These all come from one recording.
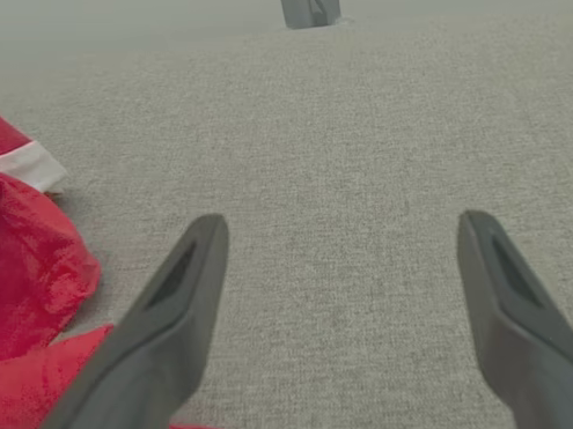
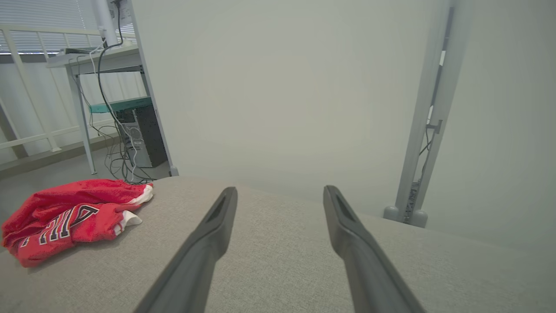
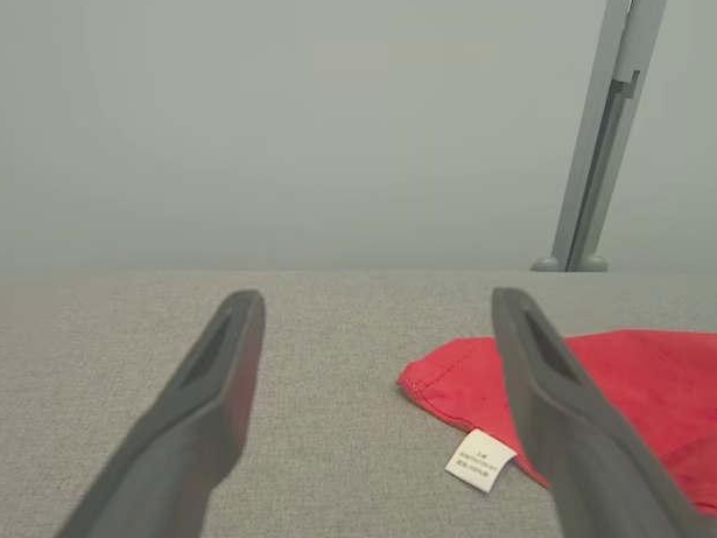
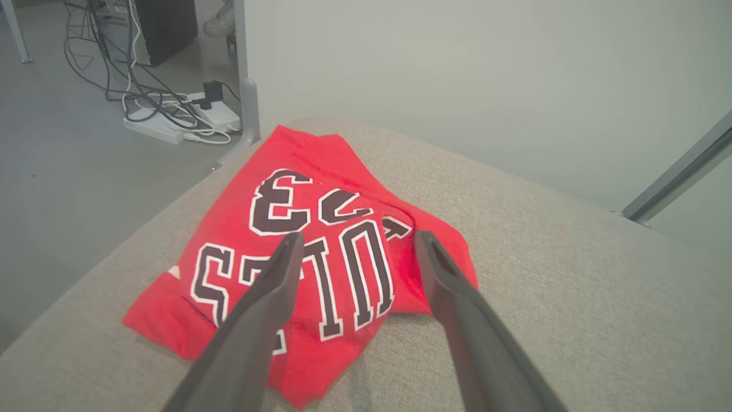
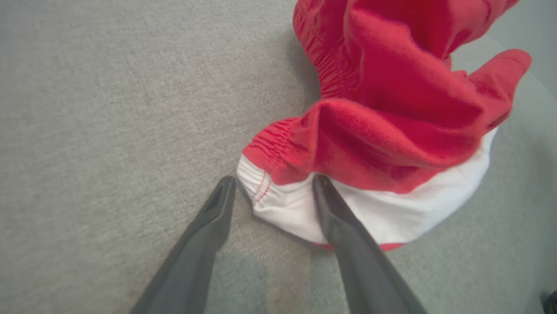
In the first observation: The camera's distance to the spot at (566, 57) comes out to 31.0 cm.
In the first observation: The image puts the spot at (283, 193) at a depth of 25.4 cm.
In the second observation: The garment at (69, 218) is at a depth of 33.5 cm.
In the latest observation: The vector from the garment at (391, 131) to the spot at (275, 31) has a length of 14.5 cm.
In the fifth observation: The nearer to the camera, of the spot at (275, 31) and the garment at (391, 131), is the garment at (391, 131).
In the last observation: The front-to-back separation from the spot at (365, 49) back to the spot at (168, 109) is 3.4 cm.
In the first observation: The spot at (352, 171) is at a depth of 25.8 cm.
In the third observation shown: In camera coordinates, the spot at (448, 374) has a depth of 34.3 cm.
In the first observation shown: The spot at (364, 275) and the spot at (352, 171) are 6.2 cm apart.
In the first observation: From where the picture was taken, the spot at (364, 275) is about 21.2 cm away.
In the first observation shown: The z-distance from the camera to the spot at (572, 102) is 27.4 cm.
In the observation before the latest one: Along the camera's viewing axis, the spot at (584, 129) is 55.3 cm out.
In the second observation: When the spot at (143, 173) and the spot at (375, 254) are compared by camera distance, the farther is the spot at (143, 173).
